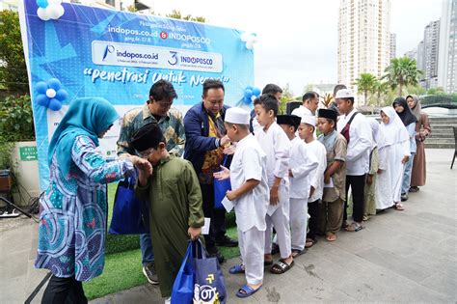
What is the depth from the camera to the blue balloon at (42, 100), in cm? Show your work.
Edge pixels: (36, 100), (49, 100)
Real size parallel to the image plane: about 21.3 cm
Size in pixels = 49 - 36 = 13 px
Focal length: about 290 px
Distance from the camera = focal length * real size / size in pixels = 290 * 21.3 / 13 = 475.2 cm
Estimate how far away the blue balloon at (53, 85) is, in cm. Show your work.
Edge pixels: (47, 84), (61, 84)
Real size parallel to the image plane: about 22.2 cm
Size in pixels = 61 - 47 = 14 px
Distance from the camera = focal length * real size / size in pixels = 290 * 22.2 / 14 = 459.9 cm
